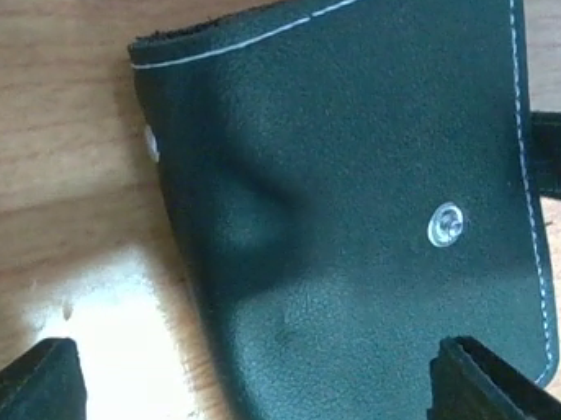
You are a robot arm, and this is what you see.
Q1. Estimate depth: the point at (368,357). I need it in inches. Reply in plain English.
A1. Close to 4.8 inches.

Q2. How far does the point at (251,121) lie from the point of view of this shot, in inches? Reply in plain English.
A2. The camera is 3.8 inches from the point at (251,121).

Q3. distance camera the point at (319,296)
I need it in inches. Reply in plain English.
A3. Estimated at 4.5 inches.

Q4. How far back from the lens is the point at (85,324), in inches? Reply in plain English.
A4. 4.3 inches or so.

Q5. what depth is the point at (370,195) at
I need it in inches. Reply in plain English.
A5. Roughly 4.5 inches from the viewpoint.

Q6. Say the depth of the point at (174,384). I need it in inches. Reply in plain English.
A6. Close to 4.8 inches.

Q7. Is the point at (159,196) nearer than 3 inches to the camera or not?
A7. no

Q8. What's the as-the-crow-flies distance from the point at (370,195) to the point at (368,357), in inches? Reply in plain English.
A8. That's roughly 1.2 inches.

